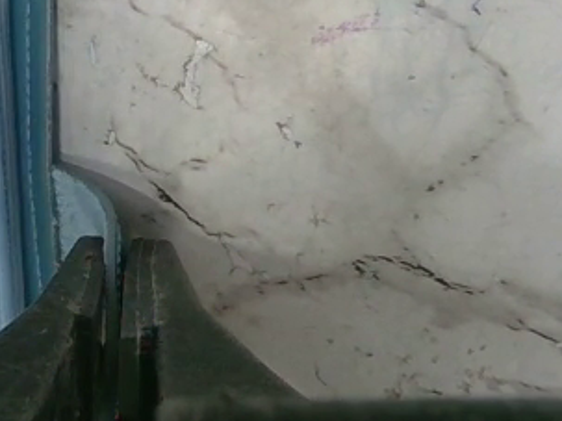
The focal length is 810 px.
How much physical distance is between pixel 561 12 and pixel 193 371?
67 millimetres

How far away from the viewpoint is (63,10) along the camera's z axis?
0.14m

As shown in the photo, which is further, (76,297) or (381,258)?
(381,258)

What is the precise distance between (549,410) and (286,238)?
10.3cm

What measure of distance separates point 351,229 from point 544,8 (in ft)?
0.14

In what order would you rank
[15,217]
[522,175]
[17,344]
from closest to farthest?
[17,344] → [522,175] → [15,217]

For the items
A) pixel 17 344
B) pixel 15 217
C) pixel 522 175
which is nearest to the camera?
pixel 17 344

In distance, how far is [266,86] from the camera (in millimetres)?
130

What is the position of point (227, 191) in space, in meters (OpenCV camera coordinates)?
(-0.010, -0.003, 0.140)

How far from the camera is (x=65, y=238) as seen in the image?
147 millimetres

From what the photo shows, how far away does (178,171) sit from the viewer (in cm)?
14.3

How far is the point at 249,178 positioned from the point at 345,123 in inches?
0.80

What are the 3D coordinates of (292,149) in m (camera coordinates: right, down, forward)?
(0.001, -0.010, 0.132)

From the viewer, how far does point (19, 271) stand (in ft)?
0.48

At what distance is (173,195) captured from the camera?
0.14 metres

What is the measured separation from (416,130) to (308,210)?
0.02m

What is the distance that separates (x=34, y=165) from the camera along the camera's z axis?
0.14 metres

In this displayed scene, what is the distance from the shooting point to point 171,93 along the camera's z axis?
137 millimetres

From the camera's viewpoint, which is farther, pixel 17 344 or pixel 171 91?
pixel 171 91

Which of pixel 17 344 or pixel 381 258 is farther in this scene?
pixel 381 258

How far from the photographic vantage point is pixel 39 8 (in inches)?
5.39

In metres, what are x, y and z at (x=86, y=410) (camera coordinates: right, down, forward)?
(-0.023, 0.023, 0.092)

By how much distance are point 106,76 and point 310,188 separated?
0.138ft
